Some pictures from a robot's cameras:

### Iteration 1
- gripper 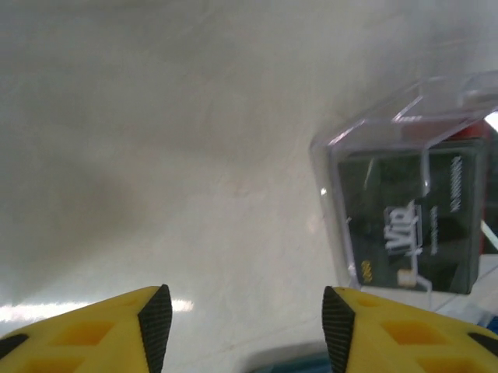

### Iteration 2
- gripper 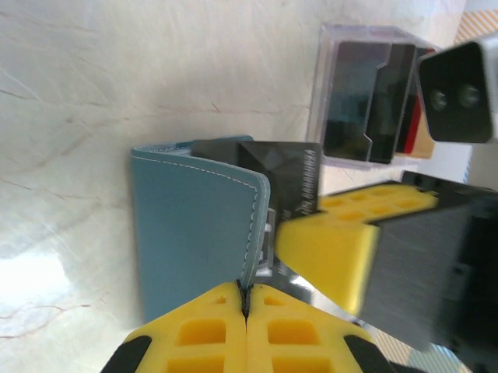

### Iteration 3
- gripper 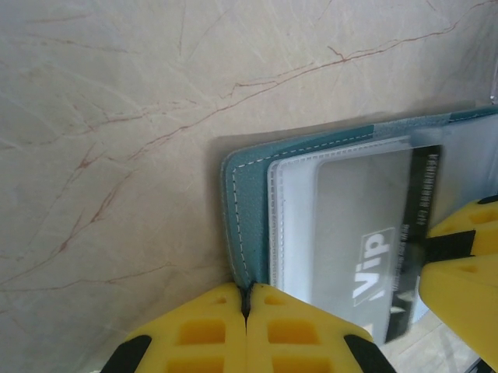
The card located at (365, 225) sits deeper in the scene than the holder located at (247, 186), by 2.4 centimetres.
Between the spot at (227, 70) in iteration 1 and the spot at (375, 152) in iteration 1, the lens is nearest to the spot at (227, 70) in iteration 1.
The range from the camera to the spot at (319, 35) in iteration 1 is 13.5 centimetres.
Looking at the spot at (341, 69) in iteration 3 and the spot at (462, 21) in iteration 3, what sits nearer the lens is the spot at (341, 69) in iteration 3.
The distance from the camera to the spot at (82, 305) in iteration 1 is 10.7 centimetres.
